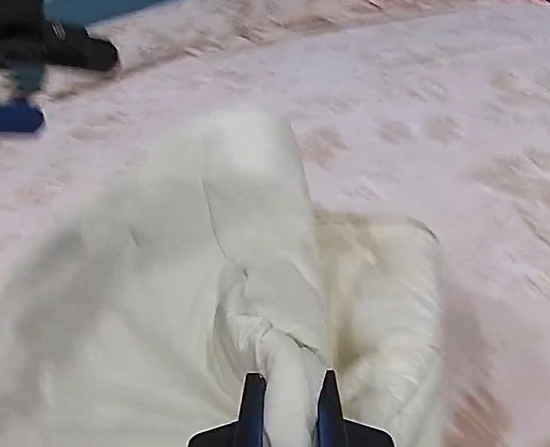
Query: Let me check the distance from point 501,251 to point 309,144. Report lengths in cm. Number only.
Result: 31.8
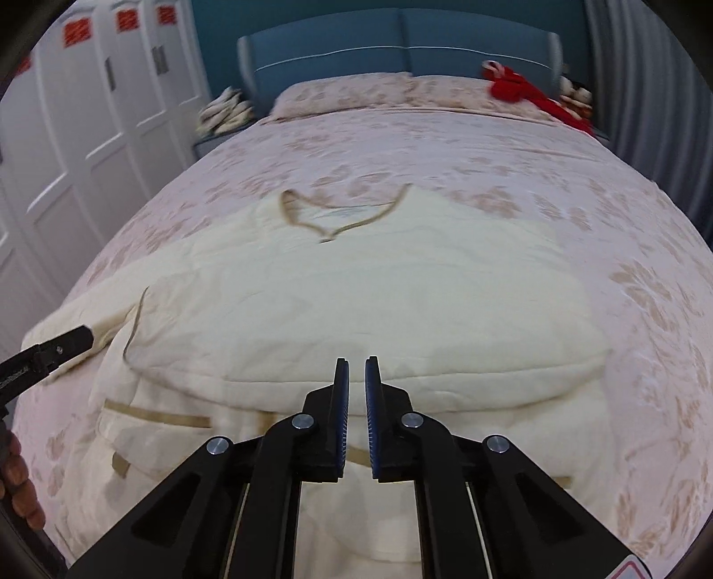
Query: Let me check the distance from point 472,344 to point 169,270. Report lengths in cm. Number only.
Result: 35.5
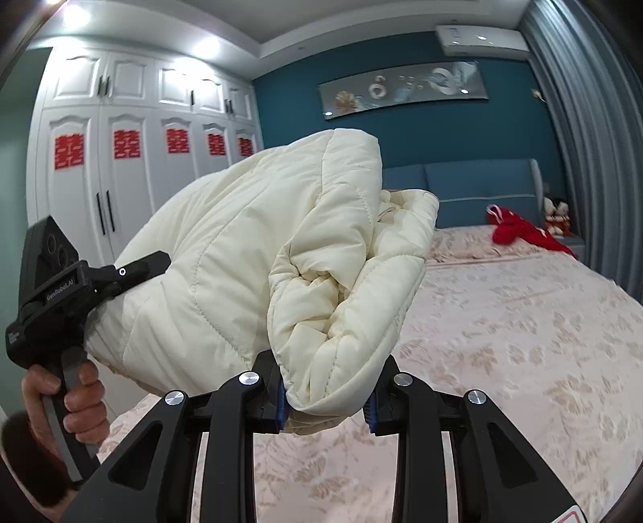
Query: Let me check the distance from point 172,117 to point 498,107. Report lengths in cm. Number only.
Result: 245.5
